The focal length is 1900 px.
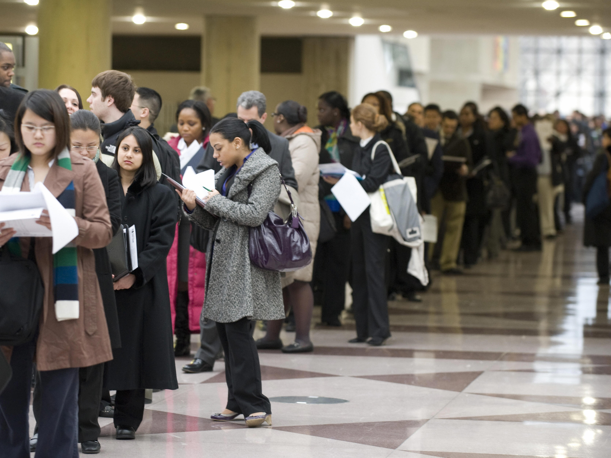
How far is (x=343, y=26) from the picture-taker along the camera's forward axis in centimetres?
3209

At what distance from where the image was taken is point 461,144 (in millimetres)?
23499

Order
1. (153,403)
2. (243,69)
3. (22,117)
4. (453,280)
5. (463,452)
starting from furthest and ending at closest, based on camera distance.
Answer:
(243,69) → (453,280) → (153,403) → (463,452) → (22,117)

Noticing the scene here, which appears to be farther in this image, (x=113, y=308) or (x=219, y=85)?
(x=219, y=85)

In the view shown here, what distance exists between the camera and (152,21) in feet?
104

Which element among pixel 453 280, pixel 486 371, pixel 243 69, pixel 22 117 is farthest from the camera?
pixel 243 69

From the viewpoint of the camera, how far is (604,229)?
23014 millimetres

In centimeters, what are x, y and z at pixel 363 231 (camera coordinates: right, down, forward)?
(45, 2, 1502)

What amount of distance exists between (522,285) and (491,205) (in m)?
2.88

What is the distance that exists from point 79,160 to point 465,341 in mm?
9095

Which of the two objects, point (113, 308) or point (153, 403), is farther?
point (153, 403)

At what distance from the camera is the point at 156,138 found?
1117 cm

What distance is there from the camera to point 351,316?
60.2 feet

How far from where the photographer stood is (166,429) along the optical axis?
981cm

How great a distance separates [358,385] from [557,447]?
296 centimetres

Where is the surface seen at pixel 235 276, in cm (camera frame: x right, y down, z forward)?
(-35, 24, 965)

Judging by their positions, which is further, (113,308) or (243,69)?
(243,69)

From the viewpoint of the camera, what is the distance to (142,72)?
37.8m

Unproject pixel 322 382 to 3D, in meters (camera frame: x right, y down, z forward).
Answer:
(0.11, 1.00, 12.41)

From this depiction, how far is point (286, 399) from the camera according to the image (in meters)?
11.4

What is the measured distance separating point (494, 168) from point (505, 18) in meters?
3.26

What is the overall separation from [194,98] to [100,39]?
2195 millimetres

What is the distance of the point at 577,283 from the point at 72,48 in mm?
7016
